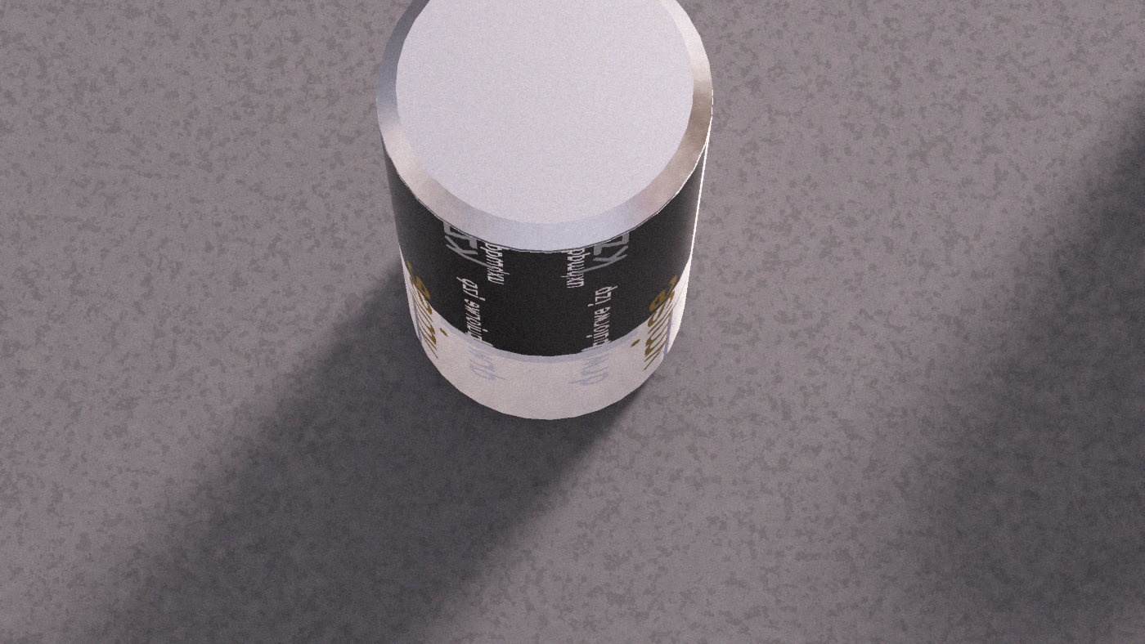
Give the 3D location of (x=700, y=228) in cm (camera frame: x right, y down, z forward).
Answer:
(3.1, -2.3, 61.1)

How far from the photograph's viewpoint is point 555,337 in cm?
53.3

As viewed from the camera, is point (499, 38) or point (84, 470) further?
point (84, 470)

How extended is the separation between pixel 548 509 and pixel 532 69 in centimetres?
13.5

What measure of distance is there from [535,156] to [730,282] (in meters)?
0.132

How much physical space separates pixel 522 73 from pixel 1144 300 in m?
0.192

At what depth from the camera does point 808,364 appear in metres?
0.600

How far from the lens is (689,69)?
0.491 metres

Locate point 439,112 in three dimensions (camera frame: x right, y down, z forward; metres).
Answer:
(-0.026, -0.041, 0.487)

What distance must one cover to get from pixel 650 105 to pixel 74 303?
181 millimetres

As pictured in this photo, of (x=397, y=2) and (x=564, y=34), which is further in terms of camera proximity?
(x=397, y=2)

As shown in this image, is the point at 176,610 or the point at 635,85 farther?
the point at 176,610

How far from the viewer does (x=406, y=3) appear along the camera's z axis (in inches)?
24.79

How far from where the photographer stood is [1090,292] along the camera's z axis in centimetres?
60.6

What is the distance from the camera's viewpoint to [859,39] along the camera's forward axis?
0.627m

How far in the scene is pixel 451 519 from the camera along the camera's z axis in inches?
23.10

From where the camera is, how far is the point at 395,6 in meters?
0.629
